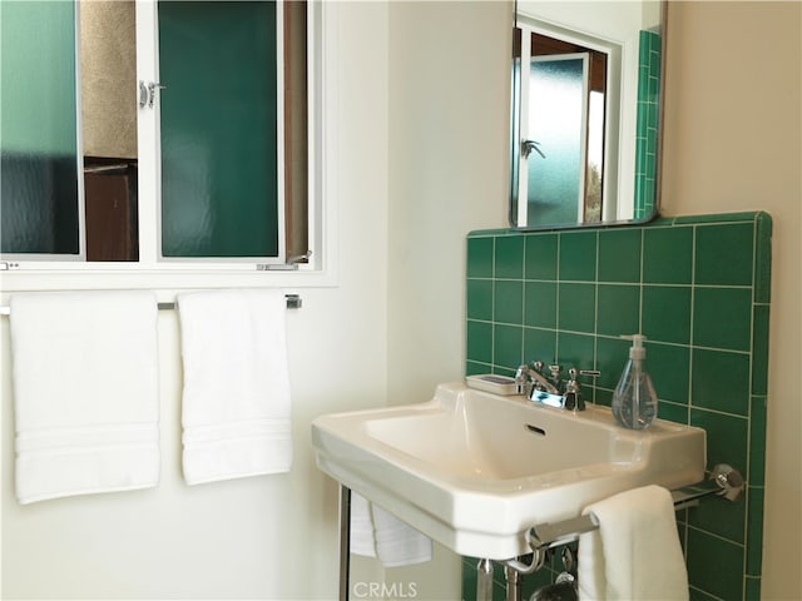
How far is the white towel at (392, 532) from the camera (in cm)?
161.1
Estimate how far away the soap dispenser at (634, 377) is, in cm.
115.0
